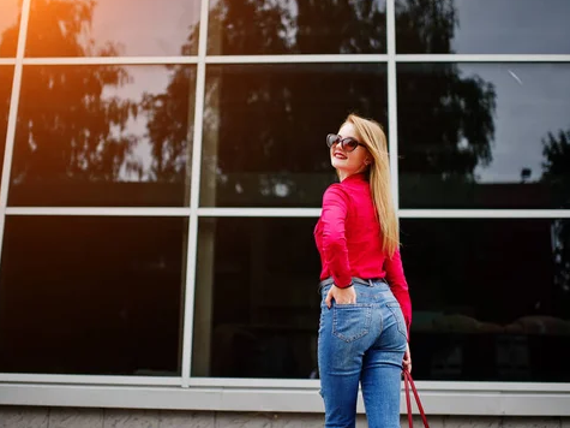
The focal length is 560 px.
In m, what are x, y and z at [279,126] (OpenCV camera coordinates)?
(-0.05, -0.79, 5.10)

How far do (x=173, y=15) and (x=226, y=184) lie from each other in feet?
5.77

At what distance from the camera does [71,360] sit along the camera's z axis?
4.79m

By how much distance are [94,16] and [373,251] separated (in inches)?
162

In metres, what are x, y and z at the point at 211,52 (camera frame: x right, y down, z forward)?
(-0.68, -1.51, 5.22)

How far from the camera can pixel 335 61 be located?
5135mm

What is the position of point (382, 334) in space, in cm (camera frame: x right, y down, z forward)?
(44, 54, 251)

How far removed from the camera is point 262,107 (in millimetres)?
5126

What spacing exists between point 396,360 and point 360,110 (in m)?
2.98

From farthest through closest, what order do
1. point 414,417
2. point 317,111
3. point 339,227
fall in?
point 317,111 > point 414,417 > point 339,227

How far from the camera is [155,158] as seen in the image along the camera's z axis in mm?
5092

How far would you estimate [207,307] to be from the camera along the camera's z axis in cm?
479

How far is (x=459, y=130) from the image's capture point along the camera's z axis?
16.4ft

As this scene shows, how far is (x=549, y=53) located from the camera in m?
5.02

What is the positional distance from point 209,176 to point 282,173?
0.65m

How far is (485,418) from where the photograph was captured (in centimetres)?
431

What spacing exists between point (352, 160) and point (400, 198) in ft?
7.09

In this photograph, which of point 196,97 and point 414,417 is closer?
point 414,417

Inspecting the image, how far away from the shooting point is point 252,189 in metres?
4.95

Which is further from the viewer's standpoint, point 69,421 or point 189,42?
point 189,42

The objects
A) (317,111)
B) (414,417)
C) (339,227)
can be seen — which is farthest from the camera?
(317,111)

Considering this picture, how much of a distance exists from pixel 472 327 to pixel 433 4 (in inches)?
116

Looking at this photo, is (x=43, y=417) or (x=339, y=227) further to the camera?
(x=43, y=417)
